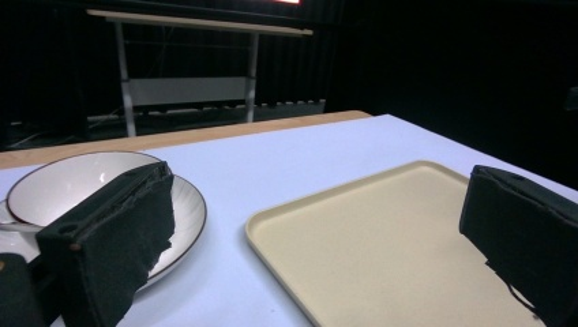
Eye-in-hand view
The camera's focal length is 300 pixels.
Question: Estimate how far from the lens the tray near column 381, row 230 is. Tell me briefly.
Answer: Close to 34.7 cm.

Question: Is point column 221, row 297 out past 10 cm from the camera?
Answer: Yes

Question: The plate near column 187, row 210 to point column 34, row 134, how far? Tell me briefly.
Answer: That's roughly 190.6 cm.

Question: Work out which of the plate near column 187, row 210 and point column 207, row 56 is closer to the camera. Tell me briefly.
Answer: It's the plate near column 187, row 210.

